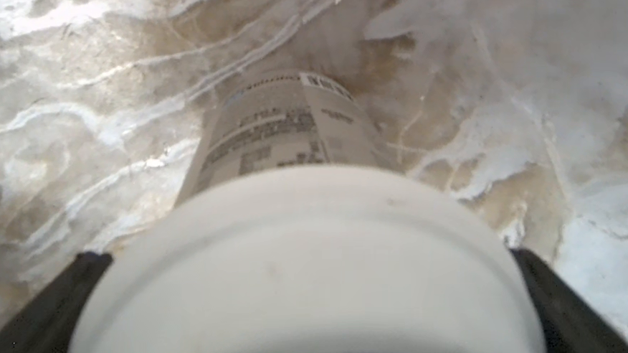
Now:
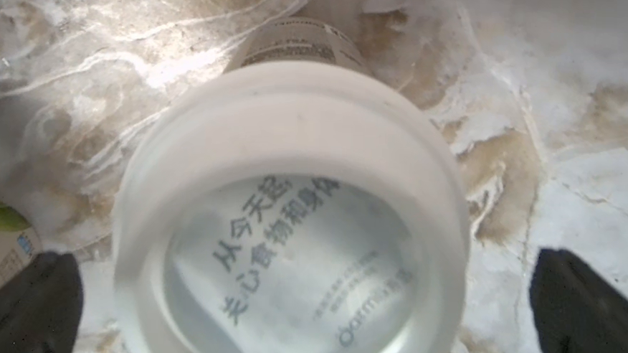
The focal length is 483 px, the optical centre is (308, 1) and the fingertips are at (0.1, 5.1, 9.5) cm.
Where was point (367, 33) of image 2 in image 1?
[369, 63]
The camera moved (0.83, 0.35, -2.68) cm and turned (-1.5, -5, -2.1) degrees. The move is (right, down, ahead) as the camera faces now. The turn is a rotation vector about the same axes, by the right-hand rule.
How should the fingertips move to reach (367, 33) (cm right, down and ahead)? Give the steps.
Match in image 1: (369, 63)
Lens distortion: small
Without the rotation = (369, 63) rotated by (1.5, 5, 2.1) degrees = (410, 54)
Disparity in x = 410 - 367 = 43 px
Pixels from centre = 410 - 308 = 102 px
Depth = (focal length * move right - pixels from centre * move ahead) / disparity = (483 * 0.83 - 102 * (-2.68)) / 43 = (400.89 - (-273.36)) / 43 = 674.25 / 43 = 15.7 cm
Right of the camera = (x - centre x) * depth / focal length = (367 - 308) * 15.7 / 483 = 1.9 cm
Down from the camera = (y - centre y) * depth / focal length = (33 - 1) * 15.7 / 483 = 1.0 cm
From the fingertips = (right, down, depth) - fingertips = (1.9, 1.0, 15.7) - (0.1, 5.1, 9.5) = (1.8, -4.1, 6.2) cm
Between the fingers? no
